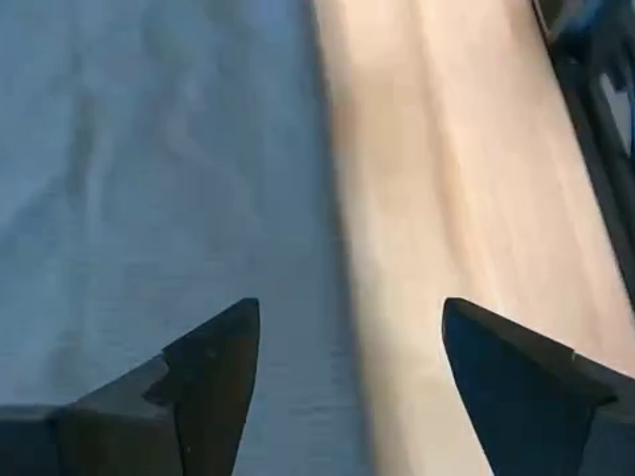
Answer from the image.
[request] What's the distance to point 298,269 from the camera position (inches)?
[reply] The range from the camera to point 298,269 is 8.9 inches.
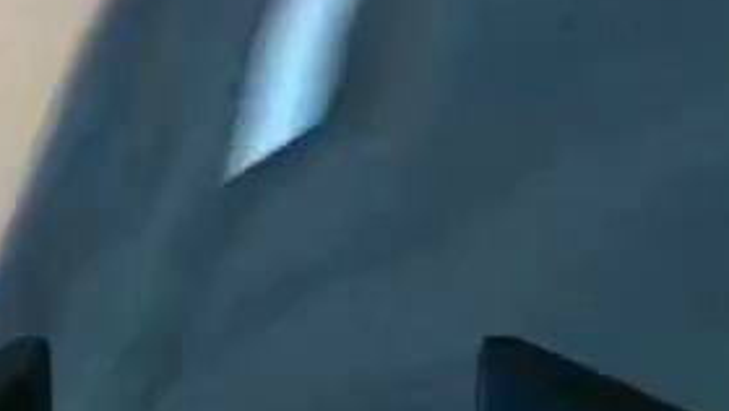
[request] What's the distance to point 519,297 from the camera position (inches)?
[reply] The range from the camera to point 519,297 is 8.1 inches.
